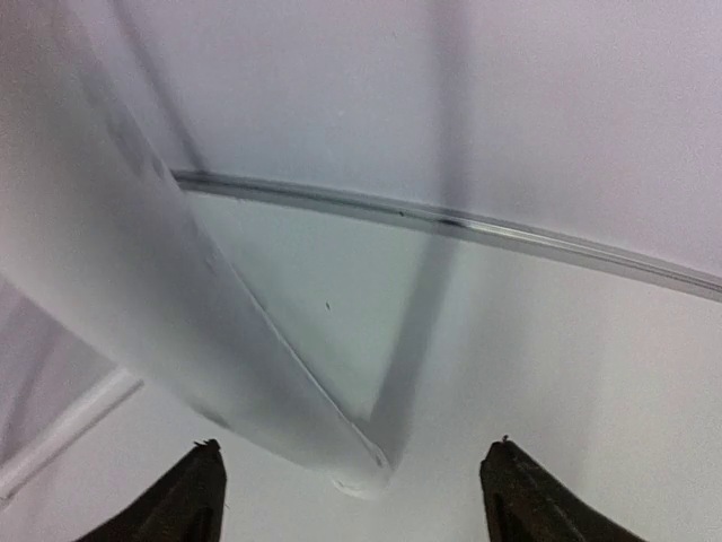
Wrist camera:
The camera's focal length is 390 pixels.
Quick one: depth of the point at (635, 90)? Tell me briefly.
Its depth is about 20.7 cm.
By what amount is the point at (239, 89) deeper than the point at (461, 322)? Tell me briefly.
By about 5.5 cm.
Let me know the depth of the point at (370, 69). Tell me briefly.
The depth is 29.4 cm.
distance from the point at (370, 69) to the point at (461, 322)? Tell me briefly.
Approximately 22.2 cm.
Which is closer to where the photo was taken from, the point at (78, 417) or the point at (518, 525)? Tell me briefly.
Closer: the point at (518, 525)
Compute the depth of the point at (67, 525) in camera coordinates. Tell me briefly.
23.3 cm, roughly.
